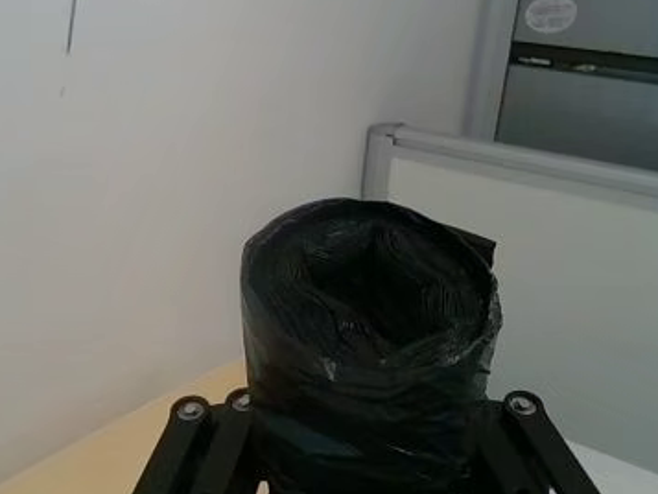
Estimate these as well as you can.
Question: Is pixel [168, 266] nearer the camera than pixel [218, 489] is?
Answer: No

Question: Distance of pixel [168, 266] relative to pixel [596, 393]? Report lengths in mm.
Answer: 460 millimeters

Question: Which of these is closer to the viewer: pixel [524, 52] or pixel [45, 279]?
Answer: Pixel [45, 279]

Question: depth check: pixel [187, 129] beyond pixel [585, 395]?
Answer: No

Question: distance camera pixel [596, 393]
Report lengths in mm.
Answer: 746 millimeters

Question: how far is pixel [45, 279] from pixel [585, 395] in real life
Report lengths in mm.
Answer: 548 millimeters

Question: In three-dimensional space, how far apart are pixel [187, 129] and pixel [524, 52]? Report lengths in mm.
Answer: 471 millimeters

